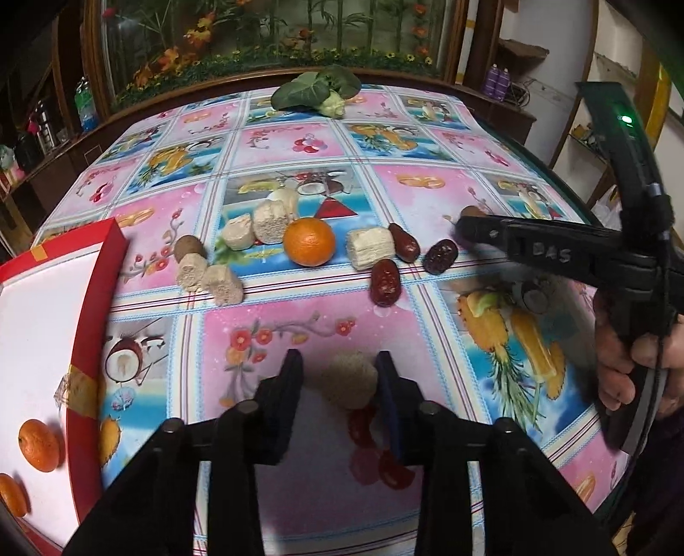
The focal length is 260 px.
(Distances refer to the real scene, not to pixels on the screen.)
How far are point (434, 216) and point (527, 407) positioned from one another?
0.162 meters

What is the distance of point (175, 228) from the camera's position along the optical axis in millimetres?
182

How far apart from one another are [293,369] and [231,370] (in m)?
0.041

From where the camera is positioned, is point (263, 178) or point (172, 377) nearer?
point (172, 377)

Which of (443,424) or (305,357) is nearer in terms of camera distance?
(443,424)

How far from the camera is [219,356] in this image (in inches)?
4.91

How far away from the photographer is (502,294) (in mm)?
160

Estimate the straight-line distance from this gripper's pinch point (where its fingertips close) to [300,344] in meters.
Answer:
0.021

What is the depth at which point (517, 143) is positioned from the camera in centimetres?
37.2

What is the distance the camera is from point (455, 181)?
0.245 meters

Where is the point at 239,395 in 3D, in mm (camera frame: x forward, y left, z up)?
(114, 49, -51)

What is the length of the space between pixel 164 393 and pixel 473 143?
48.4 cm

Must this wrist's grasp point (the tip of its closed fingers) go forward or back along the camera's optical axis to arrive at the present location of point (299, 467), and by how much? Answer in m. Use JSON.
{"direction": "back", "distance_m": 0.034}

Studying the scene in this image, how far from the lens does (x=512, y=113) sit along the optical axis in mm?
970

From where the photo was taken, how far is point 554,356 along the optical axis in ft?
0.430

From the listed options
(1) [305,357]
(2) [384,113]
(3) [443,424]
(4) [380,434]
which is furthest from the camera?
(2) [384,113]

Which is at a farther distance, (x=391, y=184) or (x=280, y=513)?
(x=391, y=184)

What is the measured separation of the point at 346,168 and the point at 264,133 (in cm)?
14.8

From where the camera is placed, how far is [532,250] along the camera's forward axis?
0.322 ft

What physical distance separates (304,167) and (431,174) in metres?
0.132

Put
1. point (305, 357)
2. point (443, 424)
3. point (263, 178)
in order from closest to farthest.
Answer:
1. point (443, 424)
2. point (305, 357)
3. point (263, 178)

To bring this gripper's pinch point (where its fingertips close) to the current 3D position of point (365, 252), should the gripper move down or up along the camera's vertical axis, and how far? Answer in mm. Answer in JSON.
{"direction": "up", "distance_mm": 56}

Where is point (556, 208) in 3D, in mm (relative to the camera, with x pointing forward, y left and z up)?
(255, -295, 110)

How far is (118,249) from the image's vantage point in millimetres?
151

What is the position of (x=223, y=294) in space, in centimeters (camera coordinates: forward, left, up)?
(13.5, 6.4, -0.3)

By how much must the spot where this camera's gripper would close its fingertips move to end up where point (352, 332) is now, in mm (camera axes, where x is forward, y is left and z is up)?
(8, -7, 12)

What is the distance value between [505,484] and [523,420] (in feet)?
0.312
